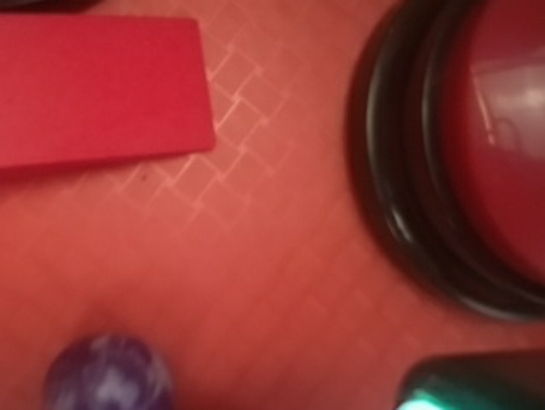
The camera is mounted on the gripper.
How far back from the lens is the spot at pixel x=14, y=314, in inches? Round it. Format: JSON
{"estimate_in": 5}

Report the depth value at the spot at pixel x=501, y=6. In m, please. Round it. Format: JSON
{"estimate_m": 0.11}

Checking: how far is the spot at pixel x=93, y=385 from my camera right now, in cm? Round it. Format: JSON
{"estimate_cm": 10}

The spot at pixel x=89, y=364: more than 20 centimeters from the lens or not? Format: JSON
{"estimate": false}

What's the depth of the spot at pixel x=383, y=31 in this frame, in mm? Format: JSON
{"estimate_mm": 134}

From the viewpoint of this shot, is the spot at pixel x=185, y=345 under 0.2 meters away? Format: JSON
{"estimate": true}

